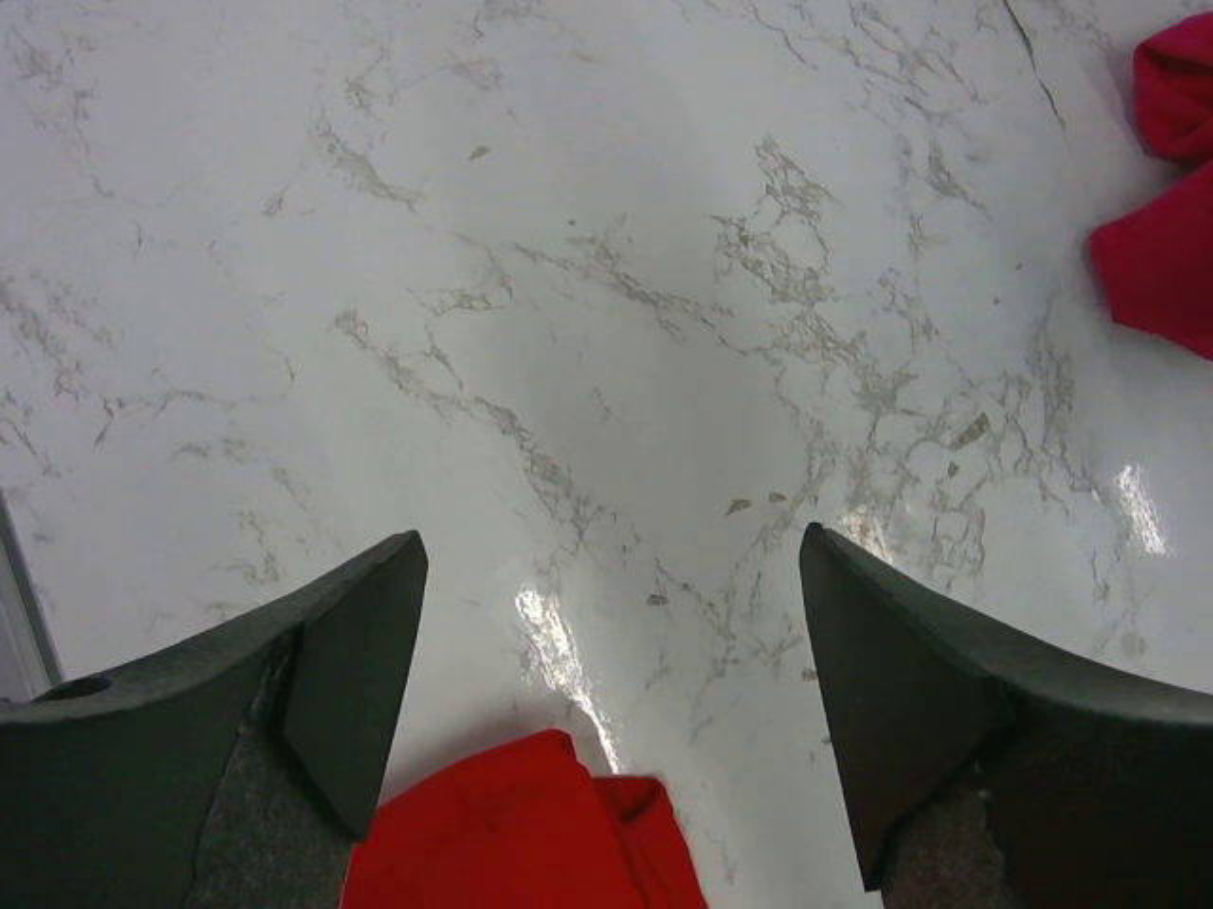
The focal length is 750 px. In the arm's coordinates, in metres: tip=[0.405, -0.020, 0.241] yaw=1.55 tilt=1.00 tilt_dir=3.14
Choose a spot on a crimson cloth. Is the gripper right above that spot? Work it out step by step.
Crimson cloth: pixel (506, 828)
Going straight down, the gripper lands at: (624, 548)
Error right in the image ≈ -0.050 m
Error up in the image ≈ -0.118 m
Image right, in the arm's axes = (cos(yaw), sin(yaw)) = (cos(1.55), sin(1.55)) = (0.021, 1.000)
Image up, in the arm's axes = (-sin(yaw), cos(yaw)) = (-1.000, 0.021)
Move = error right · image right + error up · image up = -0.050 · (0.021, 1.000) + (-0.118) · (-1.000, 0.021) = (0.117, -0.052) m
Target = tip + move = (0.405, -0.020) + (0.117, -0.052) = (0.522, -0.072) m
Distance to move = √(0.117² + (-0.052)²) = 0.128 m
Lined up (within 0.02 m)? 0.128 ≥ 0.02, so no
